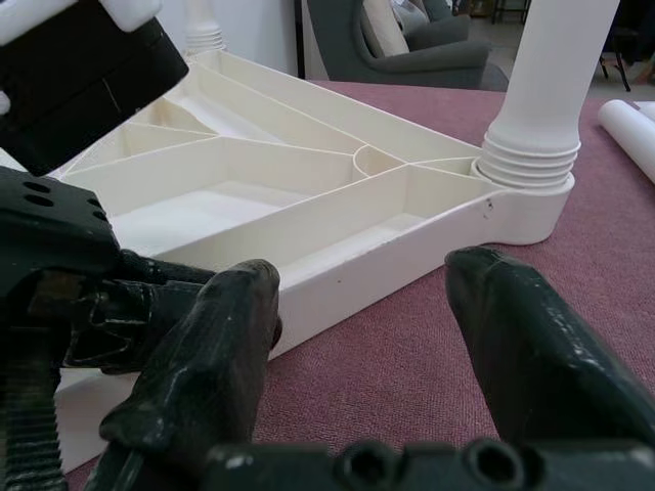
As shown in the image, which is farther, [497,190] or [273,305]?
[497,190]

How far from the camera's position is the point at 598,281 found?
0.706 feet

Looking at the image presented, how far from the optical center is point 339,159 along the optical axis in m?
0.257

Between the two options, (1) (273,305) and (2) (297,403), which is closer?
(1) (273,305)

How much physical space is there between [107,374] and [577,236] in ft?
0.843

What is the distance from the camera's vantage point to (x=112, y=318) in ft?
0.314

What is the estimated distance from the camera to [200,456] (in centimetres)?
6.2

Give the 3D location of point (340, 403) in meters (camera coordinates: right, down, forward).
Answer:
(0.004, 0.061, 0.153)

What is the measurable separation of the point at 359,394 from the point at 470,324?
0.080 meters

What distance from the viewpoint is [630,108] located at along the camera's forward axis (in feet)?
1.144

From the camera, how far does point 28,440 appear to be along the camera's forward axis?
75mm

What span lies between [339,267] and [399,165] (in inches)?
3.93

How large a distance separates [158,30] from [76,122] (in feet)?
0.096

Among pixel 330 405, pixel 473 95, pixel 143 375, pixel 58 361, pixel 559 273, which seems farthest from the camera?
pixel 473 95

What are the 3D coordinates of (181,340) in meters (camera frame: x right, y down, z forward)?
(-0.023, 0.016, 0.064)

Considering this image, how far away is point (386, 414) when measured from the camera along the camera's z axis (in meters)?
0.149

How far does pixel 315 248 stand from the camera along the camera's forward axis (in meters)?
0.220

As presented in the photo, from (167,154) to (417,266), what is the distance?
0.174 meters

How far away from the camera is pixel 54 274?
0.089 meters

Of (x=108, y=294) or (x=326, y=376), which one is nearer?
(x=108, y=294)

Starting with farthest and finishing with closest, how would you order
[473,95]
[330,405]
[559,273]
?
[473,95]
[559,273]
[330,405]

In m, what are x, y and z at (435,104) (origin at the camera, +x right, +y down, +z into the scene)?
(0.120, -0.153, 0.472)
